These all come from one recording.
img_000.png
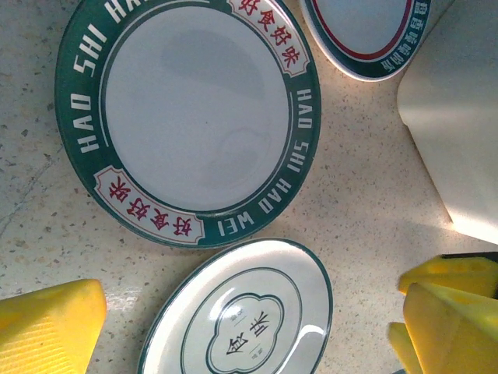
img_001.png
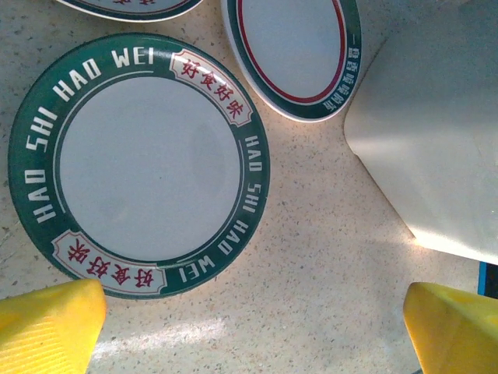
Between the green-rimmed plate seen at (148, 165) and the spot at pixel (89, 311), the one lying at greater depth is the green-rimmed plate seen at (148, 165).
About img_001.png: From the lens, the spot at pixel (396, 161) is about 31 centimetres away.
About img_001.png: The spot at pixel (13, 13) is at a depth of 17 centimetres.
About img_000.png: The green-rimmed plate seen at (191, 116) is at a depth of 20 centimetres.
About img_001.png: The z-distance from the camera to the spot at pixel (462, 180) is 28 centimetres.
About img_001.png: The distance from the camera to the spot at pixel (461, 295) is 8 centimetres.
